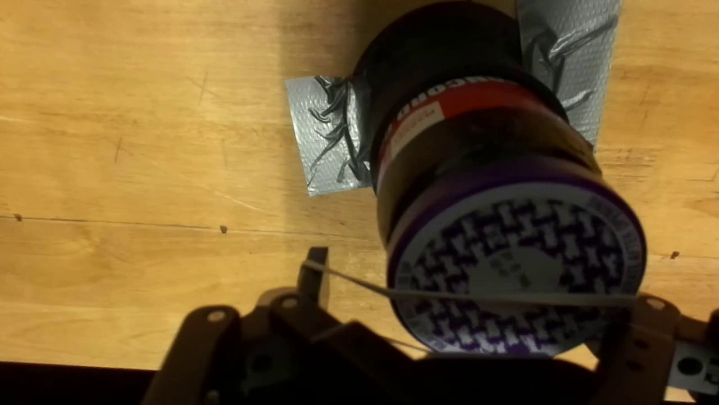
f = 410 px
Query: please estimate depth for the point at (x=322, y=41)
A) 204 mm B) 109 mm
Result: A) 204 mm
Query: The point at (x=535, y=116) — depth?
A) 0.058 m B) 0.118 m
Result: B) 0.118 m
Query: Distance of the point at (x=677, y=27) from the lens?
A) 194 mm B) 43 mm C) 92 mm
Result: A) 194 mm
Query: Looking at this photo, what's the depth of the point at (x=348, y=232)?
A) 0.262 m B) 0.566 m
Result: A) 0.262 m
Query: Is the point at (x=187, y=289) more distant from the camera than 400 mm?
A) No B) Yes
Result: A) No
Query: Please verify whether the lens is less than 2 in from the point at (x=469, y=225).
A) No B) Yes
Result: A) No
